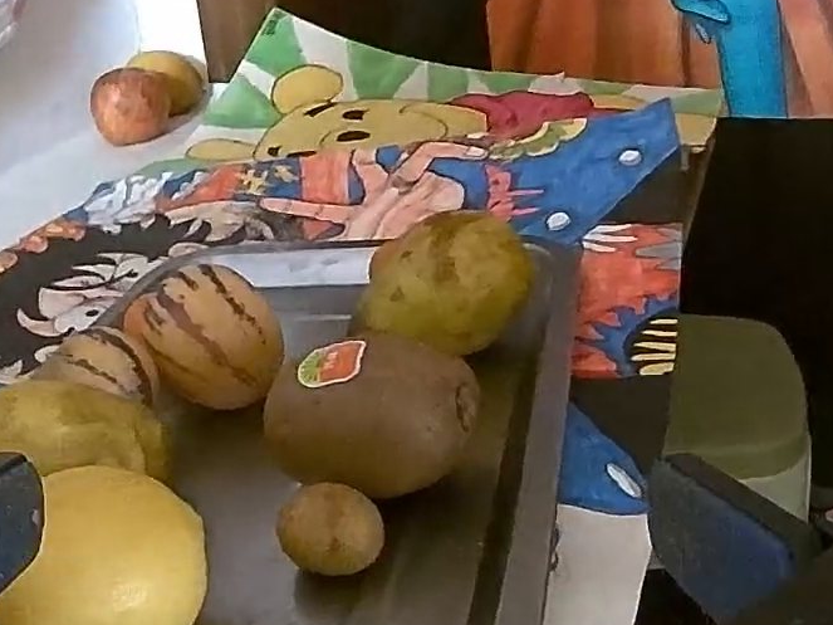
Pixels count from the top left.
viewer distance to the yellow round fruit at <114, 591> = 8.0 inches
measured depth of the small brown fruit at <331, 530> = 9.6 inches
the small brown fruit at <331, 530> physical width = 1.1 inches
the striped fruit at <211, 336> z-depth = 12.7 inches
